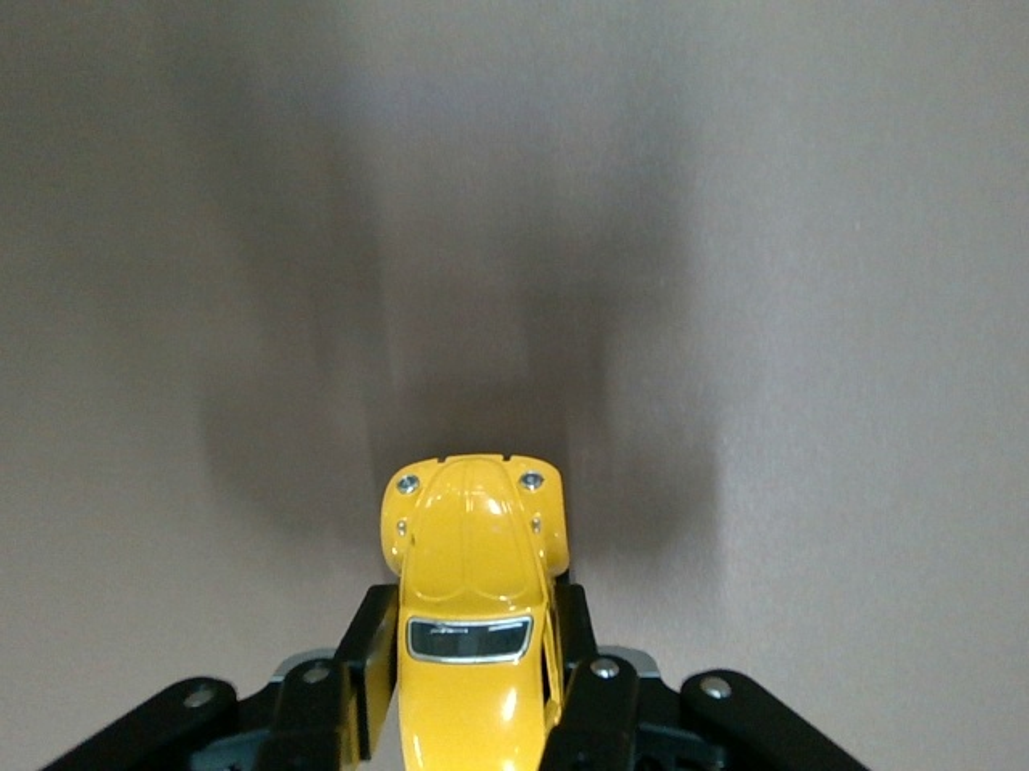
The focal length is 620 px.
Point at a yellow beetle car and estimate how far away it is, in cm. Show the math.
Position in the image: (473, 522)
Opposite edges: (399, 612), (555, 612)
Size in pixels = 555 − 399 = 156 px
Physical size ≈ 3.3 cm
Depth = focal length × physical size / size in pixels = 620 × 3.3 / 156 = 13.1 cm
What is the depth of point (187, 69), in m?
0.160
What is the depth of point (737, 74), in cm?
14.8
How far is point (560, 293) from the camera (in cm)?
15.9
